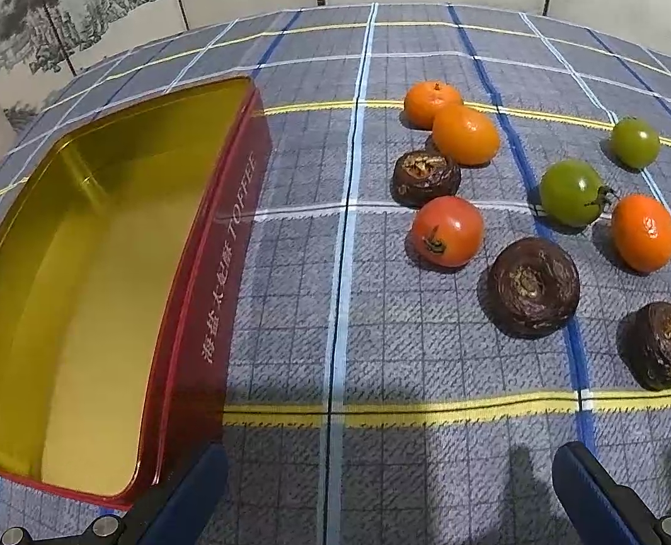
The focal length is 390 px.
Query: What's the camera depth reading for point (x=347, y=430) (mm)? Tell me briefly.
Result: I'd estimate 138 mm.
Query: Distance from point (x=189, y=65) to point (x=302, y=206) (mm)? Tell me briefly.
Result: About 328 mm apart.
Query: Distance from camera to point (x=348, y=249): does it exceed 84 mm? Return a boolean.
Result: True
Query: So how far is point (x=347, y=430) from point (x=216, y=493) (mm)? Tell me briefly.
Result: ~60 mm
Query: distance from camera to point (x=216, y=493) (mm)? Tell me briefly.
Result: The depth is 93 mm.
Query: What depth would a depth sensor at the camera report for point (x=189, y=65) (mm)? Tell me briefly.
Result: 398 mm or so.
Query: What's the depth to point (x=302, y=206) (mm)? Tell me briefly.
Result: Its depth is about 213 mm.
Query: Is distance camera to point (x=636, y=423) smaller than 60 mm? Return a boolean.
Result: False
